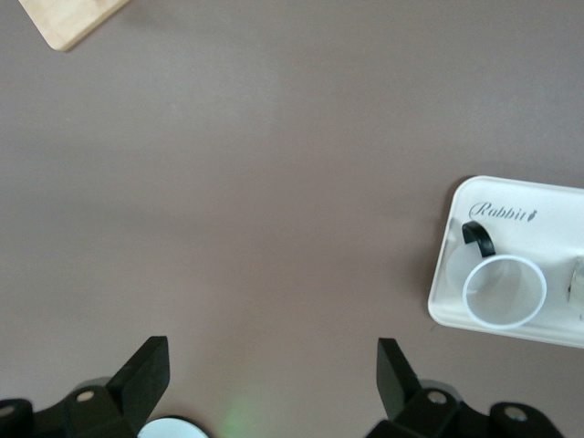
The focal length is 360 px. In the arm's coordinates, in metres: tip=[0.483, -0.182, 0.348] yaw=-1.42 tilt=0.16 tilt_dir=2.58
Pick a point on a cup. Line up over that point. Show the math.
Cup: pixel (502, 286)
Spot straight below the gripper: (313, 214)
Gap right in the image ~ 0.264 m
Gap up in the image ~ -0.099 m
Image right, in the arm's axes = (cos(yaw), sin(yaw)) = (cos(-1.42), sin(-1.42)) = (0.150, -0.989)
Image up, in the arm's axes = (-sin(yaw), cos(yaw)) = (0.989, 0.150)
Move = gap right * image right + gap up * image up = 0.264 * (0.150, -0.989) + (-0.099) * (0.989, 0.150) = (-0.058, -0.276) m
New position = tip + move = (0.483, -0.182) + (-0.058, -0.276) = (0.425, -0.458) m
Distance to move = sqrt((-0.058)**2 + (-0.276)**2) = 0.282 m
Already lined up (within 0.02 m)? 0.282 >= 0.02, so no
